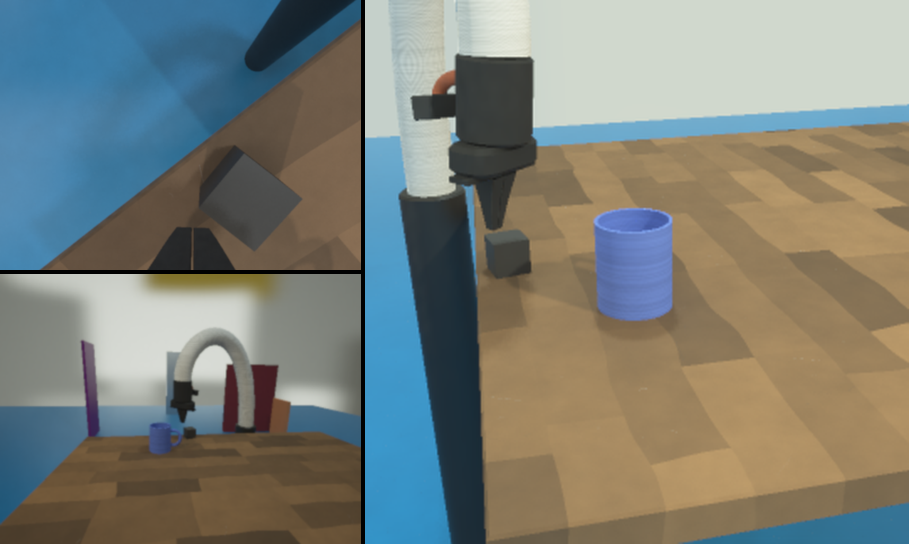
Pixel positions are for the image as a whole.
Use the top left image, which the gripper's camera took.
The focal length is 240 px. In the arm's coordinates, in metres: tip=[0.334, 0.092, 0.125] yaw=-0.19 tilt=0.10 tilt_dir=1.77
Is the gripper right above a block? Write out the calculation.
Block: at (246, 198)
Going straight down, the gripper lands at: (196, 194)
Gap right in the image ~ 0.027 m
Gap up in the image ~ 0.012 m
Image right, in the arm's axes = (cos(yaw), sin(yaw)) = (cos(-0.19), sin(-0.19)) = (0.982, -0.189)
Image up, in the arm's axes = (-sin(yaw), cos(yaw)) = (0.189, 0.982)
Move = gap right * image right + gap up * image up = 0.027 * (0.982, -0.189) + 0.012 * (0.189, 0.982) = (0.029, 0.007) m
Goal = tip + move = (0.334, 0.092) + (0.029, 0.007) = (0.363, 0.099) m
Distance to move = sqrt(0.029**2 + 0.007**2) = 0.030 m
Lined up (within 0.02 m)? 0.030 >= 0.02, so no
